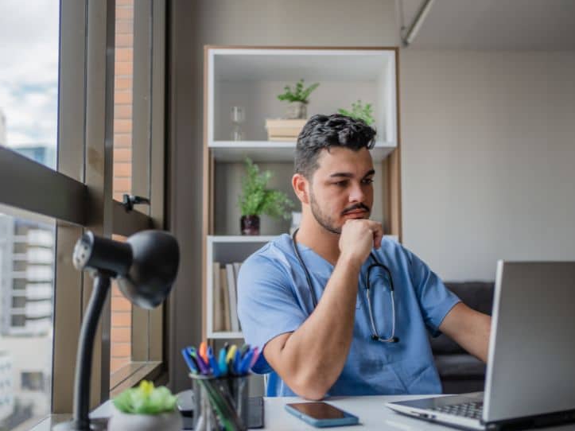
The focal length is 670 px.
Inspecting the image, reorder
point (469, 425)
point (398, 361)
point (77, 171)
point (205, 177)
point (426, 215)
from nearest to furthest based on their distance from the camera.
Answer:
point (469, 425), point (398, 361), point (77, 171), point (205, 177), point (426, 215)

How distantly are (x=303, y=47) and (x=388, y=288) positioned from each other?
5.85 ft

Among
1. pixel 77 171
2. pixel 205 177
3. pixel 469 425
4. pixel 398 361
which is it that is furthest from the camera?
pixel 205 177

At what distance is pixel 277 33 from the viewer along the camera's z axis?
372cm

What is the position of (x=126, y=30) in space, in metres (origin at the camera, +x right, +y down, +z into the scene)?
(-0.68, -0.78, 2.83)

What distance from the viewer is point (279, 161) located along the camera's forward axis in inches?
140

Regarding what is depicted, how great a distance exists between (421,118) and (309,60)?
103 cm

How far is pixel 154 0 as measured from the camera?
3.34 m

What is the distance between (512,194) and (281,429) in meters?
3.23

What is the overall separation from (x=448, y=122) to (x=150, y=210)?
1916 mm

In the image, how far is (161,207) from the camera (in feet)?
10.4

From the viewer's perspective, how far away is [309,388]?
135 centimetres

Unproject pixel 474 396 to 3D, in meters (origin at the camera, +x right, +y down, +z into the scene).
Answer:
(0.37, 0.35, 1.30)

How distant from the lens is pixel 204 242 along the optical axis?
10.2 ft

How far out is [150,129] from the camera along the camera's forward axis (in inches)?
128

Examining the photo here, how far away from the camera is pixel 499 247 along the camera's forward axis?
3.99 m

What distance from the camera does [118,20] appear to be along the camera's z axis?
8.97 feet

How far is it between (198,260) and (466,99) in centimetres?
187

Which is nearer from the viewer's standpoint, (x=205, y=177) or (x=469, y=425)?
(x=469, y=425)

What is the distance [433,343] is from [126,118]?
203cm

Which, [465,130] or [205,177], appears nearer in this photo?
[205,177]

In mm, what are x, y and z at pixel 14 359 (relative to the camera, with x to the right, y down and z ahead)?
(-625, 329, 1554)

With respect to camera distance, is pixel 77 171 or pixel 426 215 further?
pixel 426 215
